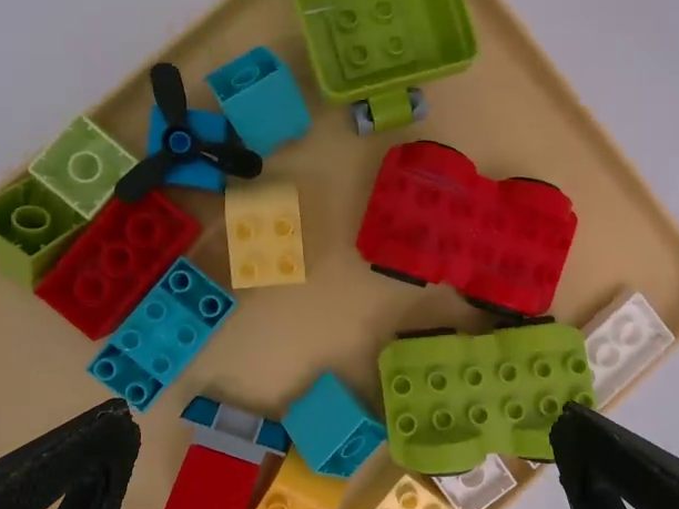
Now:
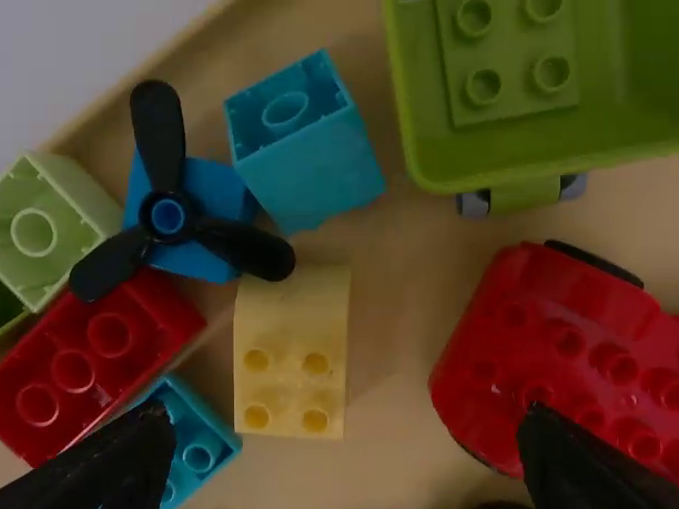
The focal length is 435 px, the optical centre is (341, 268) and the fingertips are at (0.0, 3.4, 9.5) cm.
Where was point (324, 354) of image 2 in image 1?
[287, 221]
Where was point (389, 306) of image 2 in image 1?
[324, 204]
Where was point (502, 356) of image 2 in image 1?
[397, 210]
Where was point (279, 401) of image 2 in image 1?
[261, 259]
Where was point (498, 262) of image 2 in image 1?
[386, 157]
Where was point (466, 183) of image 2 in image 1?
[355, 92]
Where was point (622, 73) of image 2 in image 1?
[433, 43]
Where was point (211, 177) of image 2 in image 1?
[204, 119]
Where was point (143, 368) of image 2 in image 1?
[167, 253]
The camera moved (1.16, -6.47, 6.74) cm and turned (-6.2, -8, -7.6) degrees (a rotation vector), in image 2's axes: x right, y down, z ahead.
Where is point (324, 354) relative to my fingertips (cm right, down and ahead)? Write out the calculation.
Match in image 1: (287, 221)
Lens distortion: small
Without the rotation = (287, 221) rotated by (6.2, 8, 7.6) degrees = (357, 170)
Shift in y = 170 - 354 = -184 px
Pixels from centre = 170 - 268 = -98 px
Depth = (focal length · move down - pixels from centre · move ahead) / shift = (435 · (-6.47) - (-98) · 6.74) / (-184) = (-2814.45 - (-660.52)) / (-184) = -2153.93 / (-184) = 11.7 cm
Right of the camera = (x - centre x) · depth / focal length = (324 - 341) · 11.7 / 435 = -0.5 cm
Down from the camera = (y - centre y) · depth / focal length = (354 - 268) · 11.7 / 435 = 2.3 cm
From the fingertips = (right, down, depth) - fingertips = (-0.5, 2.3, 11.7) - (0.0, 3.4, 9.5) = (-0.5, -1.1, 2.2) cm
Between the fingers? no
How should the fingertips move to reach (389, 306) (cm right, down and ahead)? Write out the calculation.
Match in image 1: (324, 204)
Lens distortion: small
Without the rotation = (324, 204) rotated by (6.2, 8, 7.6) degrees = (397, 157)
Shift in y = 157 - 306 = -149 px
Pixels from centre = 157 - 268 = -111 px
Depth = (focal length · move down - pixels from centre · move ahead) / shift = (435 · (-6.47) - (-111) · 6.74) / (-149) = (-2814.45 - (-748.14)) / (-149) = -2066.31 / (-149) = 13.9 cm
Right of the camera = (x - centre x) · depth / focal length = (389 - 341) · 13.9 / 435 = 1.5 cm
Down from the camera = (y - centre y) · depth / focal length = (306 - 268) · 13.9 / 435 = 1.2 cm
From the fingertips = (right, down, depth) - fingertips = (1.5, 1.2, 13.9) - (0.0, 3.4, 9.5) = (1.5, -2.2, 4.4) cm
Between the fingers? no
